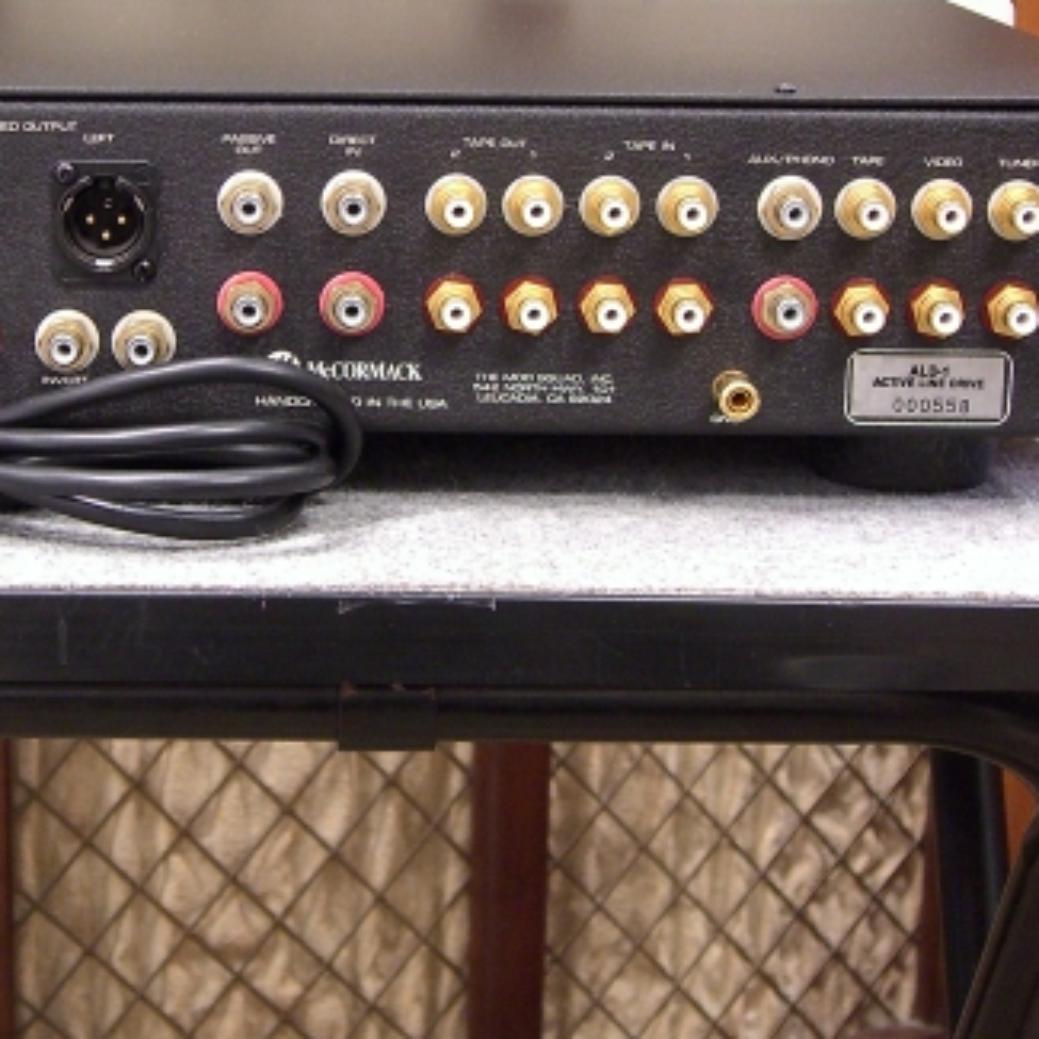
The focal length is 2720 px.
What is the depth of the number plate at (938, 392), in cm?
68.8
